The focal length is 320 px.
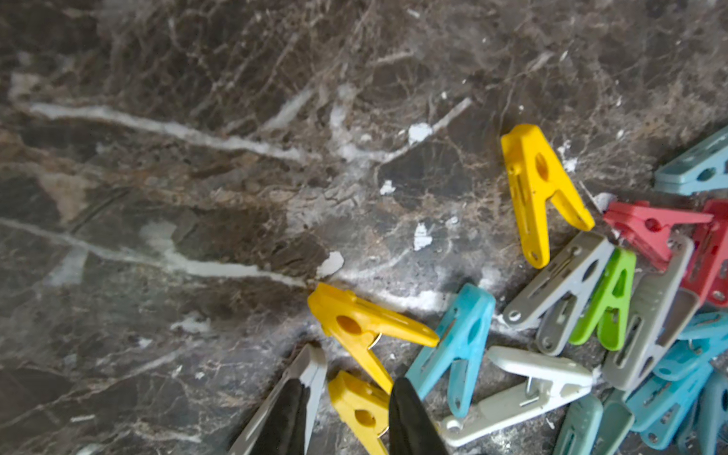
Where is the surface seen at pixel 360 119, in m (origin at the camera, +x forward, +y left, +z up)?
(0.116, 0.002, 0.037)

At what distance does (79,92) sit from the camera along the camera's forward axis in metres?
0.089

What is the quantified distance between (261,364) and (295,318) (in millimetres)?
22

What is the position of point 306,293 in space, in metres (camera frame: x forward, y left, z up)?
(0.126, 0.023, -0.024)

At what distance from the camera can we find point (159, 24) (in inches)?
3.58

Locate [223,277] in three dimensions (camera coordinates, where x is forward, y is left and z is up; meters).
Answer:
(0.114, 0.051, -0.017)

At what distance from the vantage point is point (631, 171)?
0.160 metres

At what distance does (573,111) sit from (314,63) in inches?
4.41

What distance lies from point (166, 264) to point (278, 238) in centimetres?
3.8

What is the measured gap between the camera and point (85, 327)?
10.4 cm

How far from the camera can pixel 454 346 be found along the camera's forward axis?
0.452 ft

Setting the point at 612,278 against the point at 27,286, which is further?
the point at 612,278

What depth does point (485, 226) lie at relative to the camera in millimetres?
143

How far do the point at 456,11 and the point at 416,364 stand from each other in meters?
0.134

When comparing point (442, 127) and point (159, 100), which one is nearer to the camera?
point (159, 100)

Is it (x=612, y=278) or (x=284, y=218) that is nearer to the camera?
(x=284, y=218)

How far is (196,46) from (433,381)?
14.5cm

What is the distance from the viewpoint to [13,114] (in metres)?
0.085

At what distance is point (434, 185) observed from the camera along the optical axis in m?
0.131

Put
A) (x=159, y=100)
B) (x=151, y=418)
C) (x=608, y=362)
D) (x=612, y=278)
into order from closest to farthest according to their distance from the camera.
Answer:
(x=159, y=100)
(x=151, y=418)
(x=612, y=278)
(x=608, y=362)

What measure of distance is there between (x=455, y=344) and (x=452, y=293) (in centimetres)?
2.0

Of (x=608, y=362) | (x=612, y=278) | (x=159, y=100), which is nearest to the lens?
(x=159, y=100)

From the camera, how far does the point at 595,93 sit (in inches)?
5.64
